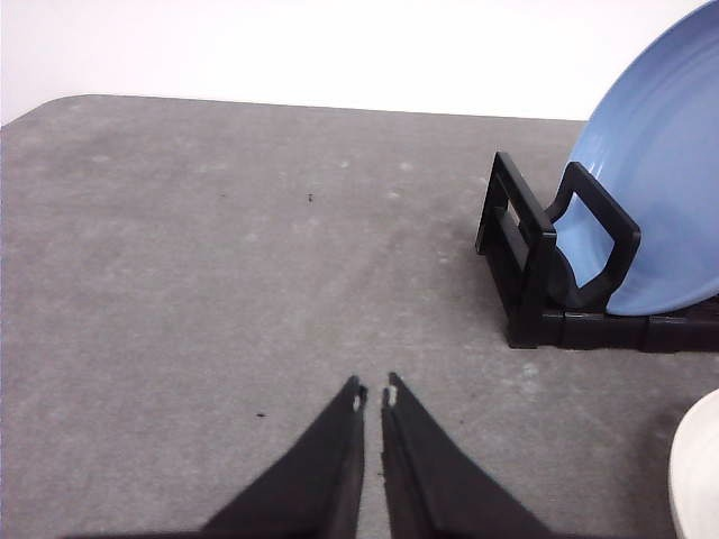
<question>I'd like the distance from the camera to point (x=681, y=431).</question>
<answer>approximately 23.0 cm</answer>
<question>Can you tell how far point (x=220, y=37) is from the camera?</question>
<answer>approximately 66.6 cm</answer>
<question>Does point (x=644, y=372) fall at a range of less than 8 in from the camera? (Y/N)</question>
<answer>N</answer>
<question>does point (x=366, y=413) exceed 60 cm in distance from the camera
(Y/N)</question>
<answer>N</answer>
